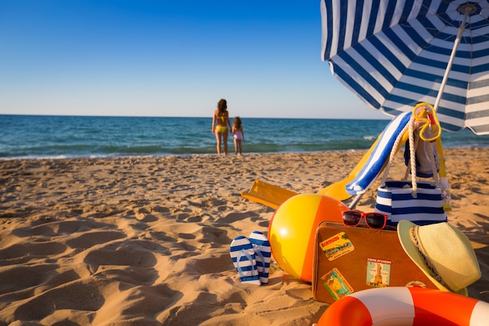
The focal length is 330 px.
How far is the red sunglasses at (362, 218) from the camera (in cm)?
223.6
